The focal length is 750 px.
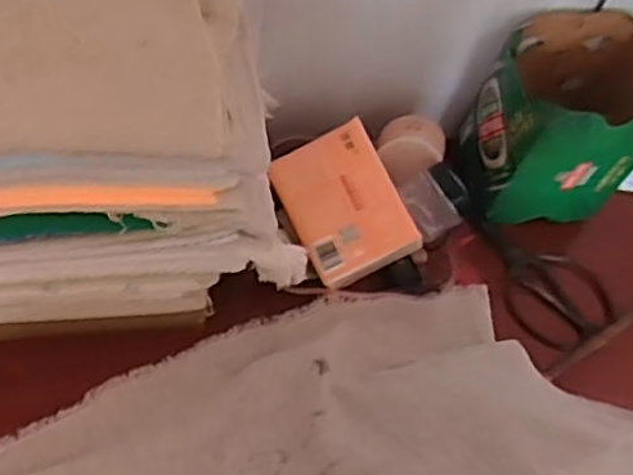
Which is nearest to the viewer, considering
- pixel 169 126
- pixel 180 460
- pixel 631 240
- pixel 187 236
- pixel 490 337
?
pixel 169 126

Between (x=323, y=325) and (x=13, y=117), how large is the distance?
403 mm

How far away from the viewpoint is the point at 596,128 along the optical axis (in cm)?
74.4

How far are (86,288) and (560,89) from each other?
563mm

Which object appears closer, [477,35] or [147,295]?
[147,295]

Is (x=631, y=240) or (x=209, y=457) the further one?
(x=631, y=240)

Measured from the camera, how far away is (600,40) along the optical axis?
83.3 centimetres

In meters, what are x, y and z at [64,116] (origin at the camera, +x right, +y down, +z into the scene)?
(-0.167, -0.081, 0.485)

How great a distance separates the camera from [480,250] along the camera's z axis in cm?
85.5

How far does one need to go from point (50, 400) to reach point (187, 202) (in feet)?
0.886

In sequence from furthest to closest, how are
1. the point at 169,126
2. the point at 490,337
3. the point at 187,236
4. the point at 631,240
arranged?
1. the point at 631,240
2. the point at 490,337
3. the point at 187,236
4. the point at 169,126

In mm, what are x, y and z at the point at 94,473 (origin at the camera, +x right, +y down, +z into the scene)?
(-207, 221, 664)

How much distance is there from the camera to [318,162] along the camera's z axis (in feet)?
2.509

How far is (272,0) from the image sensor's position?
72.3 centimetres

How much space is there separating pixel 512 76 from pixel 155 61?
0.391 metres

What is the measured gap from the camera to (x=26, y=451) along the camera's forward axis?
65.6 cm

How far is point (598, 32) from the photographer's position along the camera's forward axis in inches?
32.35

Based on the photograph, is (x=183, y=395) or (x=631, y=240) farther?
(x=631, y=240)

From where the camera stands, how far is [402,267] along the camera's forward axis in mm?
805

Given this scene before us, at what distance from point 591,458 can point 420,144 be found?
0.336m

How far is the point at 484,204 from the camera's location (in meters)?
0.877

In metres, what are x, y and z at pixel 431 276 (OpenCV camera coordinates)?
(0.115, 0.042, 0.815)

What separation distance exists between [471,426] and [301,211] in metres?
0.258
